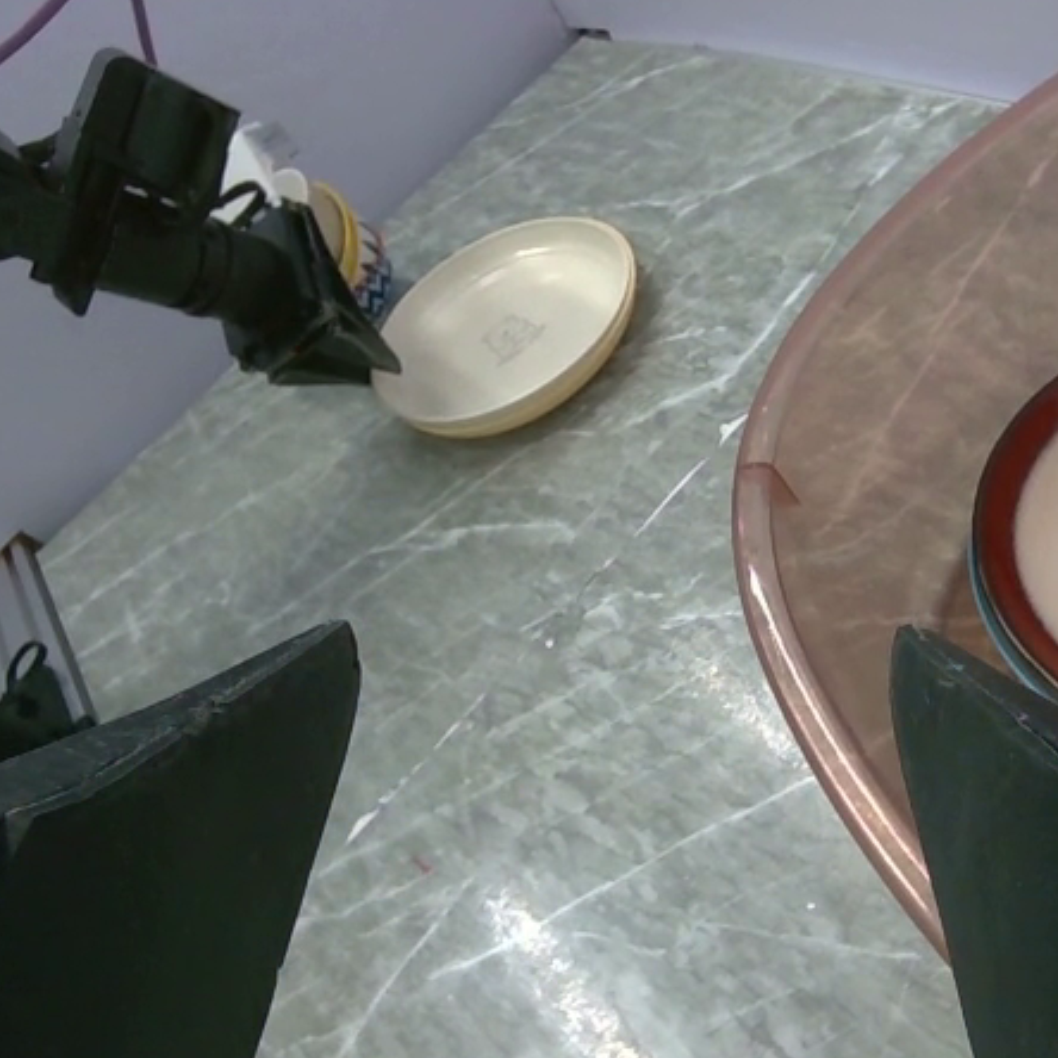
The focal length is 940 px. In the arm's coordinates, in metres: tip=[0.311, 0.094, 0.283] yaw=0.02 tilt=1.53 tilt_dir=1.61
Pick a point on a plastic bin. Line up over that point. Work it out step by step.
Plastic bin: pixel (825, 563)
Spot straight below the gripper: (938, 987)
Offset right in the image ~ 0.005 m, ignoring height (the point only appears left of the landing spot because of the viewpoint)
Offset up in the image ~ 0.108 m
Image right, in the arm's axes = (cos(yaw), sin(yaw)) = (cos(0.02), sin(0.02)) = (1.000, 0.020)
Image up, in the arm's axes = (-sin(yaw), cos(yaw)) = (-0.020, 1.000)
Move = offset right * image right + offset up * image up = 0.005 * (1.000, 0.020) + 0.108 * (-0.020, 1.000) = (0.003, 0.108) m
New position = tip + move = (0.311, 0.094) + (0.003, 0.108) = (0.314, 0.202) m
Length of the move = sqrt(0.003**2 + 0.108**2) = 0.108 m
Lined up already (within 0.02 m)? 0.108 >= 0.02, so no
